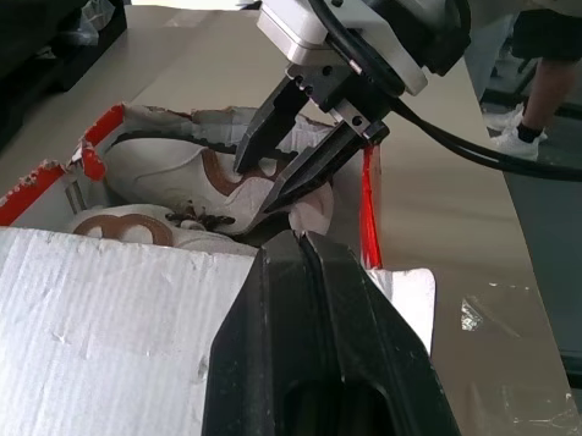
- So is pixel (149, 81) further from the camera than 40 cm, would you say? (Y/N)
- Y
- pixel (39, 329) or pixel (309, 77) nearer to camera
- Pixel (39, 329)
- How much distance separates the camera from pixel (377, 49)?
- 21.1 cm
